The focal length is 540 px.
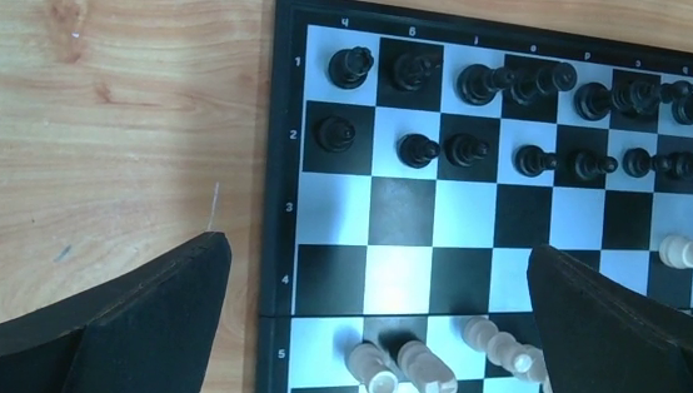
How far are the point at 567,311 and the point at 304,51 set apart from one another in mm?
163

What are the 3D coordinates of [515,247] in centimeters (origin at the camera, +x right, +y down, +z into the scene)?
(8.4, 2.5, 26.2)

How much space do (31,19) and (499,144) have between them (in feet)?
0.693

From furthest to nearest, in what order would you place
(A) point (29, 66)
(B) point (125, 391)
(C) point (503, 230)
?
(C) point (503, 230), (A) point (29, 66), (B) point (125, 391)

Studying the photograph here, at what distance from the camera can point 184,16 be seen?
0.239 meters

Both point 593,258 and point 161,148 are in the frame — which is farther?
point 593,258

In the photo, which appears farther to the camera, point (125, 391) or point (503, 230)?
point (503, 230)

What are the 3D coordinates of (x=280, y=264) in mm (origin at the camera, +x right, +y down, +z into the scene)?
(-28, 30, 238)

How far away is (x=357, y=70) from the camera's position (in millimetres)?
225

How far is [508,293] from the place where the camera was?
0.862ft

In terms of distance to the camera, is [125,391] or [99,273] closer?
[125,391]

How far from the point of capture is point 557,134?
264 mm

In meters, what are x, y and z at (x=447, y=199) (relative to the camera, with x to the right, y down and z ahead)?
(0.048, 0.001, 0.253)

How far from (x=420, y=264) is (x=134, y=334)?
6.75 inches

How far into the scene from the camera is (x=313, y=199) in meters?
0.240

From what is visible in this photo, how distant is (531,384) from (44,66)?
0.267m

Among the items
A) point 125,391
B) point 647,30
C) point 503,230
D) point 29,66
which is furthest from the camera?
point 647,30

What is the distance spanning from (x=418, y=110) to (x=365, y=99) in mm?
25

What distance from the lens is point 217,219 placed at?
0.247 metres

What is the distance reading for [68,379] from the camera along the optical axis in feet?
0.255

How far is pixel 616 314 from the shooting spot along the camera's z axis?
0.092 m

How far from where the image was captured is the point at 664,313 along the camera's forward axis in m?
0.092
